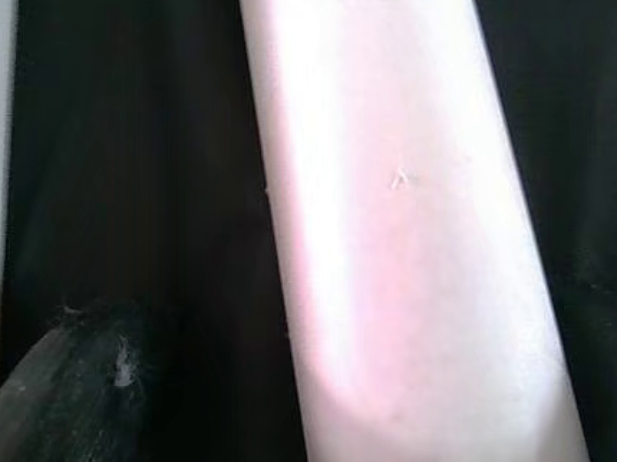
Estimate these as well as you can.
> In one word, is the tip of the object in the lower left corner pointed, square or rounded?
Rounded
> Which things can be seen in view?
A wide pale bar, a dark scuffed object, a thin pale strip at the left edge and a few wispy white marks.
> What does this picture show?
It shows a close-up of a long, pale bar with a pinkish tint against a very dark background, with a dark, scuffed object in the lower left corner.
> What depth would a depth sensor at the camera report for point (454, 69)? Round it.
8 centimetres
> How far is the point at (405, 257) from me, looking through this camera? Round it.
7 centimetres
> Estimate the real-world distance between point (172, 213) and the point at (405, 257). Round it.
5 centimetres
